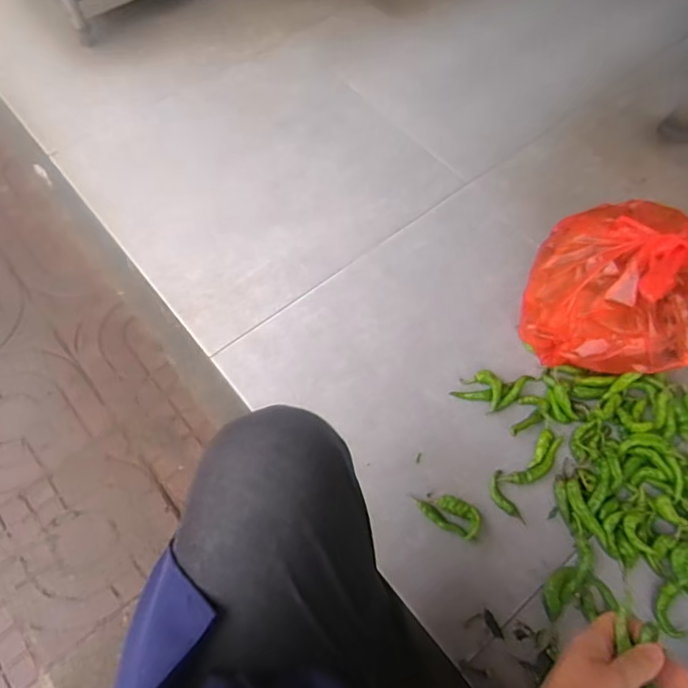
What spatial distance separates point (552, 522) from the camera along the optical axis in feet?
2.306

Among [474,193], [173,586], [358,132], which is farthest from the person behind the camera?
[358,132]

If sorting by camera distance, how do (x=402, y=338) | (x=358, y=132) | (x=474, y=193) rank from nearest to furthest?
(x=402, y=338) → (x=474, y=193) → (x=358, y=132)

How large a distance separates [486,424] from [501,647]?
0.990ft

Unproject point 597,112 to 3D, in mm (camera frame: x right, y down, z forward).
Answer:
(494, -447, 1012)

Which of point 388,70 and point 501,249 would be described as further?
point 388,70

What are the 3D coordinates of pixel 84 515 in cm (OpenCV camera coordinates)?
(-38.7, 25.9, 83.3)

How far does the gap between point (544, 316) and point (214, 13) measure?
3.324 feet

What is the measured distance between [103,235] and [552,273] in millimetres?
795

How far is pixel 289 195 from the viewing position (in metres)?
1.048

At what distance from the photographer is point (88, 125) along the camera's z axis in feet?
3.707

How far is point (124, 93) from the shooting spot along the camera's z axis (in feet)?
3.844

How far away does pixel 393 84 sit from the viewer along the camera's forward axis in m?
1.136

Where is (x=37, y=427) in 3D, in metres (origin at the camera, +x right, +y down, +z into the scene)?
(-0.490, 0.137, 0.905)

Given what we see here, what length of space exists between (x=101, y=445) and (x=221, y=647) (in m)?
0.591

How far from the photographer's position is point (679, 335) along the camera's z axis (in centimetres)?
70.2

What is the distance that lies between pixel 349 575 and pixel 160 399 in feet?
1.968

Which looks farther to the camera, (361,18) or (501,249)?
(361,18)

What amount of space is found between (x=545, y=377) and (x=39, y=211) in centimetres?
98.4

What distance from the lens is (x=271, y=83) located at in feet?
3.861

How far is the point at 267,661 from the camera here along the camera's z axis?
380 millimetres

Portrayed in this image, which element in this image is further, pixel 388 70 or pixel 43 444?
pixel 388 70

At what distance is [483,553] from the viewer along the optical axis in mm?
710
